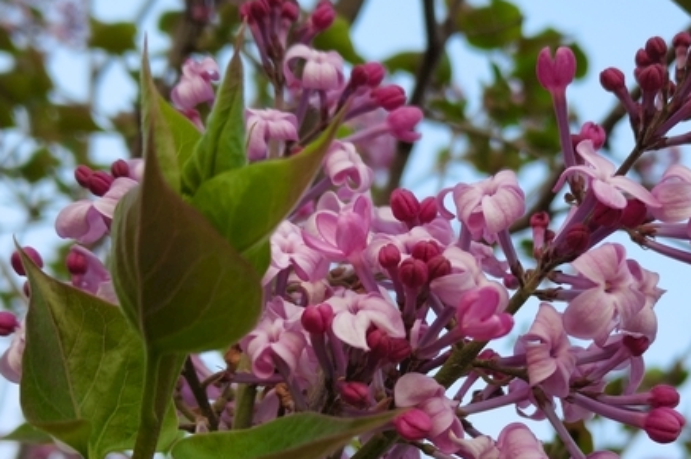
Camera distance of the green leaf near (176, 263), in meters?
Answer: 0.210 meters
